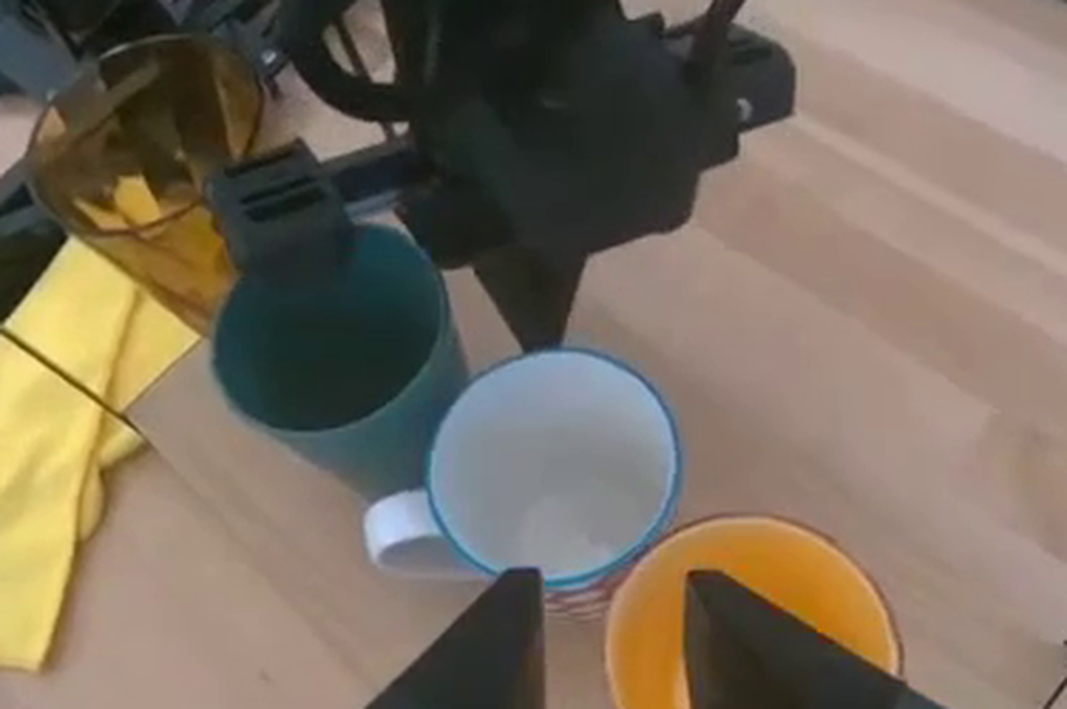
the white mug near (554,472)_width = 0.079 m
range to the dark green cup = 0.374 m
straight-line distance the orange mug near (781,560) to the dark green cup near (339,367) = 0.192 m
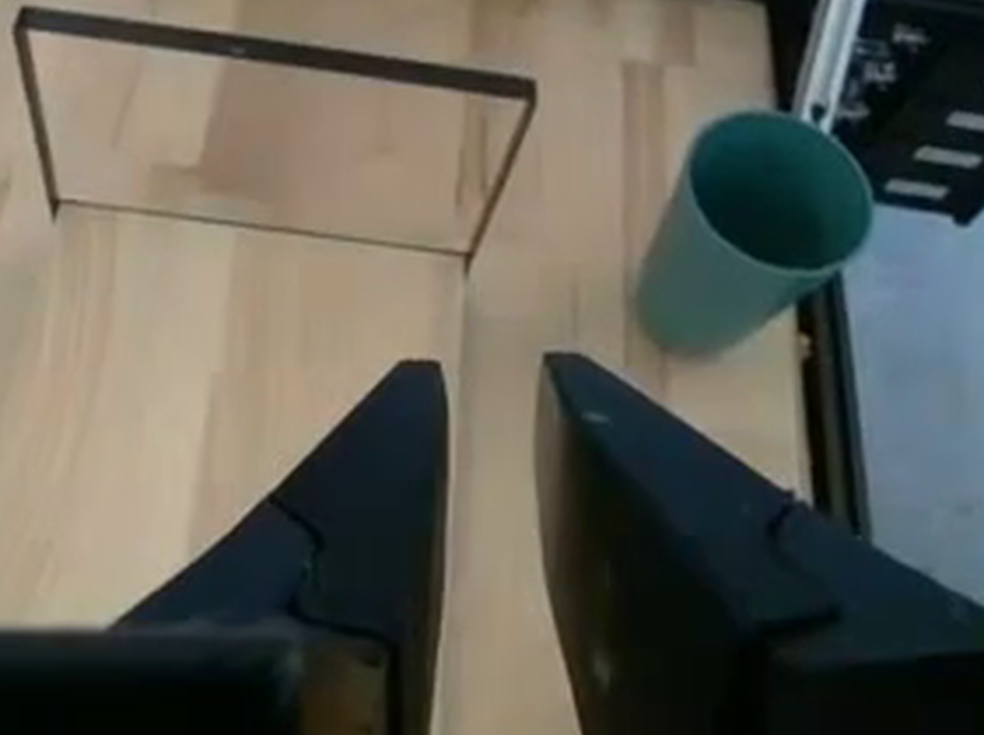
range to the green cup = 0.555 m
